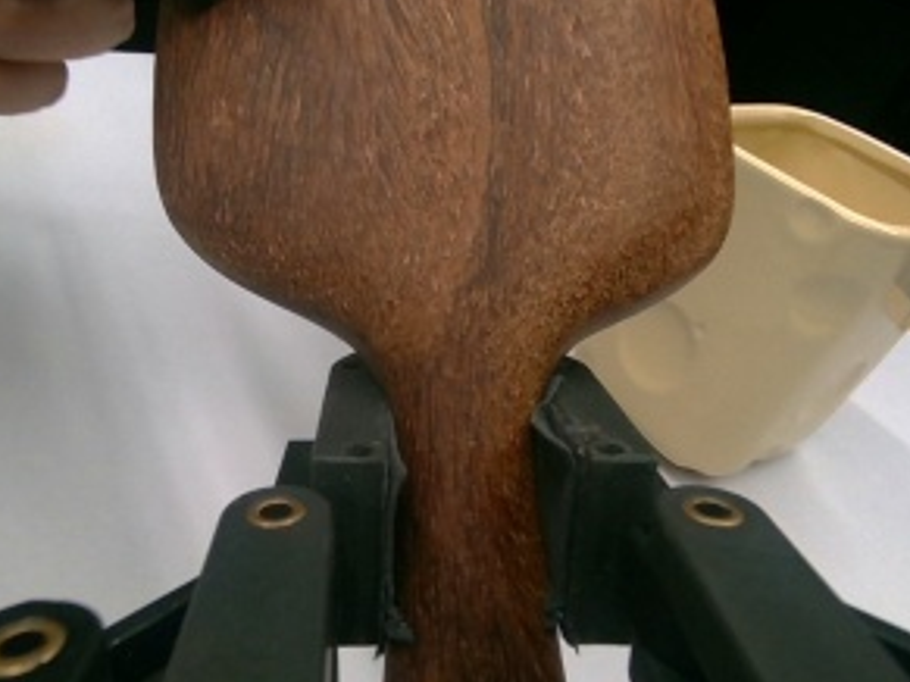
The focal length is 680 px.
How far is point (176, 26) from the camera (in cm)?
9.4
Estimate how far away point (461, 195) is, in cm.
9.0
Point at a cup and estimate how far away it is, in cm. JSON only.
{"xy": [736, 364], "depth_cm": 21.3}
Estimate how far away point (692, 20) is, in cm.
9.2
